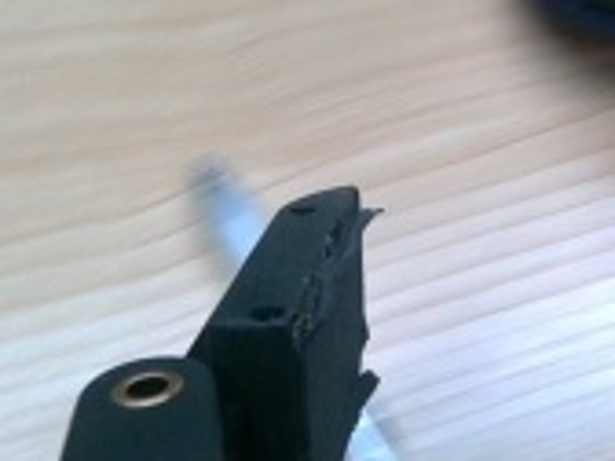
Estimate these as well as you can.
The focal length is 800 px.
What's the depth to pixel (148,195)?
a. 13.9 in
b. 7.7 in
b.
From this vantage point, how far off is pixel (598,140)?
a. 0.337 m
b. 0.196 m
b.
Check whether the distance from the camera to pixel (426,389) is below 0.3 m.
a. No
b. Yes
b.
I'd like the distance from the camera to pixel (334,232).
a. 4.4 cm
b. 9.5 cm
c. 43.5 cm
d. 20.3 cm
b.
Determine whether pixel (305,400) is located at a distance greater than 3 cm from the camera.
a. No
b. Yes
b.
